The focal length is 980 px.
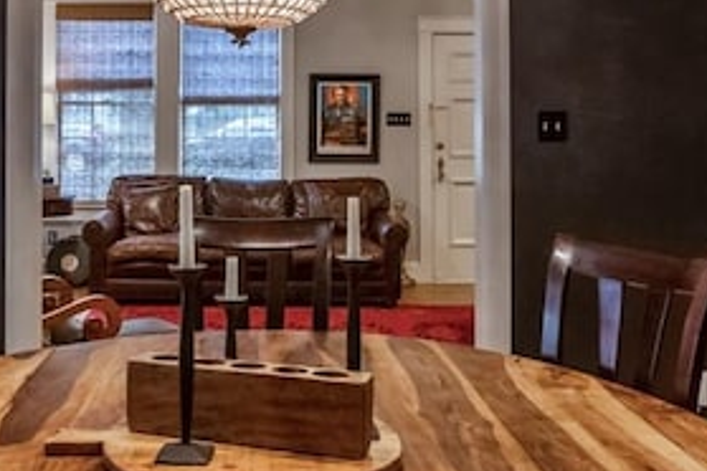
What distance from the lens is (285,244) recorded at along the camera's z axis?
7.64 ft

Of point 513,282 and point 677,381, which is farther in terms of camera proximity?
point 513,282

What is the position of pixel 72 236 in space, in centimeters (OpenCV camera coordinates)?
(-222, 1, 755)

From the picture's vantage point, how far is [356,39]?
25.6ft

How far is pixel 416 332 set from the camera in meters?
6.05

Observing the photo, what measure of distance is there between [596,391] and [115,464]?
3.01 feet

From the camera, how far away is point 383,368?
193cm

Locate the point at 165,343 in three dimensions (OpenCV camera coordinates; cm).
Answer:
(-41, 23, 211)

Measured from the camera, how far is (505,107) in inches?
135

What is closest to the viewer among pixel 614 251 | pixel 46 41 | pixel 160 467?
pixel 160 467

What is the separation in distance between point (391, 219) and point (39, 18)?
12.5 feet

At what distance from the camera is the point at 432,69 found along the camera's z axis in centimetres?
789

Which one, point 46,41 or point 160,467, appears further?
point 46,41

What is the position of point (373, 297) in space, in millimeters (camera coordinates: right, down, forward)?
(128, 420, 6867)

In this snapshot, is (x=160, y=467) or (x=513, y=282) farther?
(x=513, y=282)

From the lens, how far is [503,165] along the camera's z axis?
3.43m

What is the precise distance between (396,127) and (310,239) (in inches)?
223

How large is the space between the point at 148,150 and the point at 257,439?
678 cm

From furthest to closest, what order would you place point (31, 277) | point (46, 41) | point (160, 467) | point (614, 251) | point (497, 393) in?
point (46, 41)
point (31, 277)
point (614, 251)
point (497, 393)
point (160, 467)

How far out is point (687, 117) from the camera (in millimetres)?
3471

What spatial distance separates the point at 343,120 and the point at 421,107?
0.64 metres

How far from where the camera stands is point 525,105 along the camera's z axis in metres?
3.43

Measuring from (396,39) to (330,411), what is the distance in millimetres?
6759
